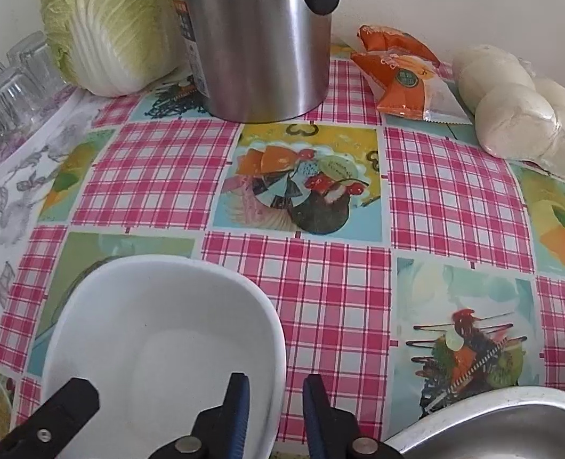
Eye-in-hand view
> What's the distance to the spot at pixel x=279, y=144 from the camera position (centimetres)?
26.2
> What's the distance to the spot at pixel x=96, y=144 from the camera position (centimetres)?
28.2
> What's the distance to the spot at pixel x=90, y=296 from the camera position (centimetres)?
13.4
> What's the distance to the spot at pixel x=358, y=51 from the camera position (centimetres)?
29.9
